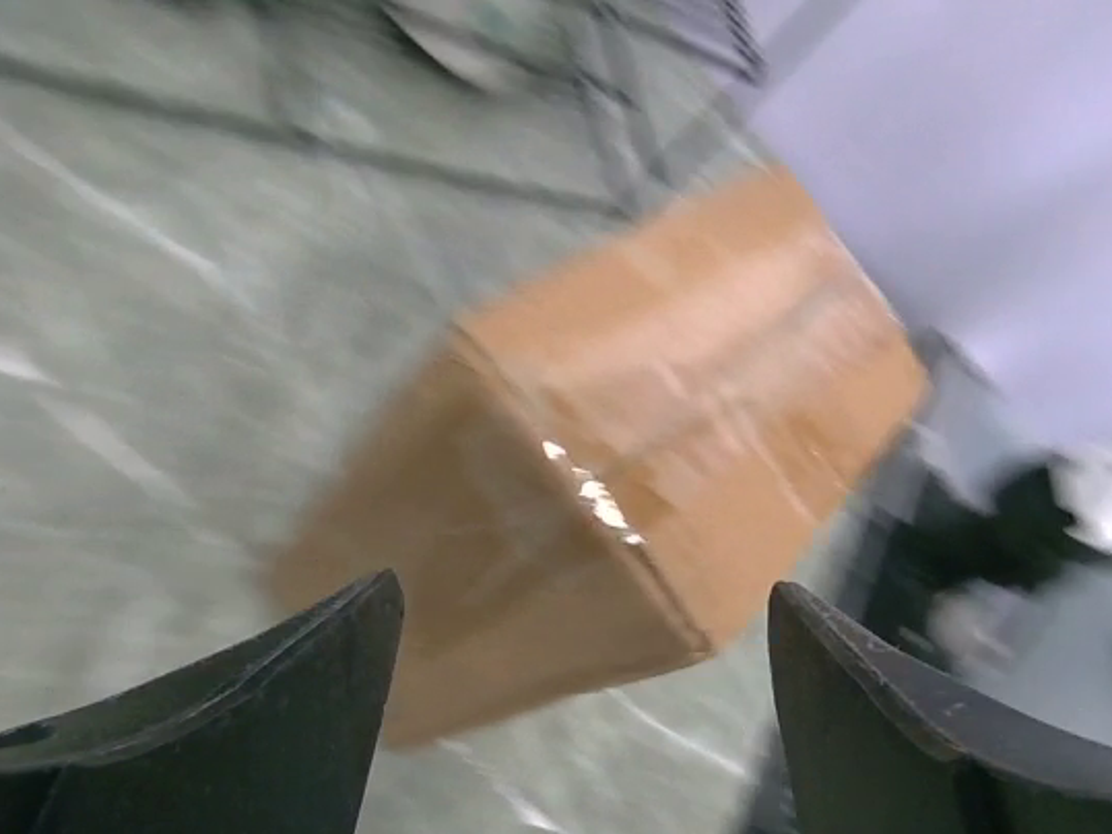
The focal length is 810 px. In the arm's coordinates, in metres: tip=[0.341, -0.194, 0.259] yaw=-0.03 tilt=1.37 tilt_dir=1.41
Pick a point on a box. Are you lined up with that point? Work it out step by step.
Box: at (630, 438)
Spot straight below the gripper: (279, 754)
Error right in the picture ~ 0.025 m
Error up in the picture ~ 0.052 m
Picture right, in the arm's axes = (cos(yaw), sin(yaw)) = (cos(-0.03), sin(-0.03)) = (1.000, -0.030)
Picture up, in the arm's axes = (-sin(yaw), cos(yaw)) = (0.030, 1.000)
Move = error right * picture right + error up * picture up = 0.025 * (1.000, -0.030) + 0.052 * (0.030, 1.000) = (0.027, 0.051) m
New position = tip + move = (0.341, -0.194) + (0.027, 0.051) = (0.368, -0.143) m
Distance to move = sqrt(0.027**2 + 0.051**2) = 0.058 m
Lined up (within 0.02 m)? 0.058 >= 0.02, so no
